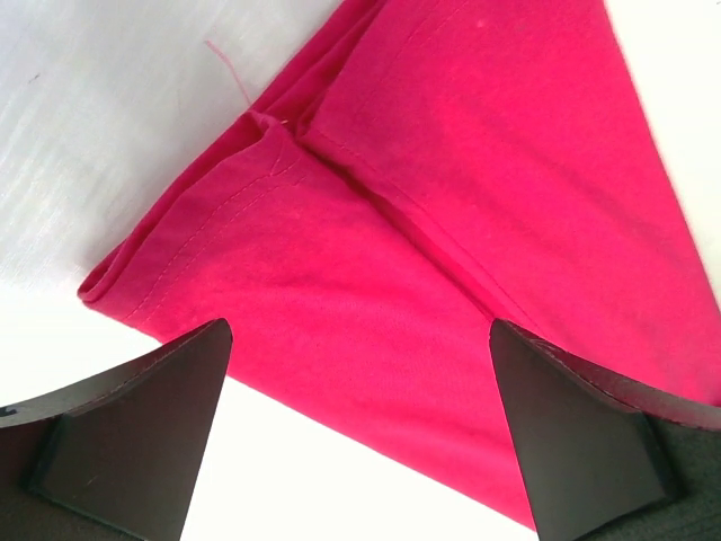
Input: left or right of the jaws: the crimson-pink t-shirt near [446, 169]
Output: Easy: right.
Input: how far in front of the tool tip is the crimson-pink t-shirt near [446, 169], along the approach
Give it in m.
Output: Around 0.068 m forward.
